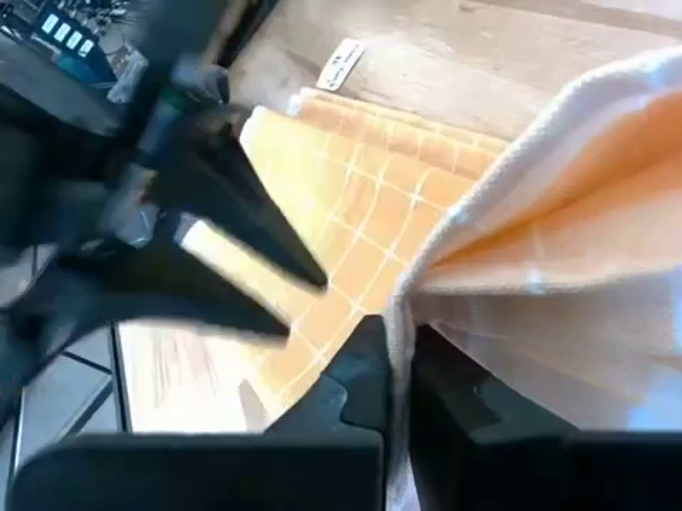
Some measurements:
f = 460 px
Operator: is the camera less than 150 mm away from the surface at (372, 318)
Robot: Yes
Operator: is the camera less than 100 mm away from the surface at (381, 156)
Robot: No
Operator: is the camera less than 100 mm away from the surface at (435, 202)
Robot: No
